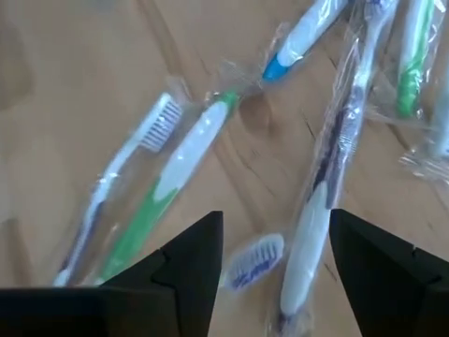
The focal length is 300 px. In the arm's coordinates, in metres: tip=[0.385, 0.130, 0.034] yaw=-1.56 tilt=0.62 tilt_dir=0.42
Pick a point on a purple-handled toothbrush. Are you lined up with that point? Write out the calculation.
Purple-handled toothbrush: pixel (319, 191)
Spot straight below the gripper: (295, 221)
Offset right in the image ≈ 0.012 m
Offset up in the image ≈ 0.013 m
Image right, in the arm's axes = (cos(yaw), sin(yaw)) = (cos(-1.56), sin(-1.56)) = (0.011, -1.000)
Image up, in the arm's axes = (-sin(yaw), cos(yaw)) = (1.000, 0.011)
Move = offset right · image right + offset up · image up = 0.012 · (0.011, -1.000) + 0.013 · (1.000, 0.011) = (0.013, -0.012) m
New position = tip + move = (0.385, 0.130) + (0.013, -0.012) = (0.398, 0.118) m
Length of the move = √(0.013² + (-0.012)²) = 0.018 m
Lined up (within 0.02 m)? 0.018 < 0.02, so yes
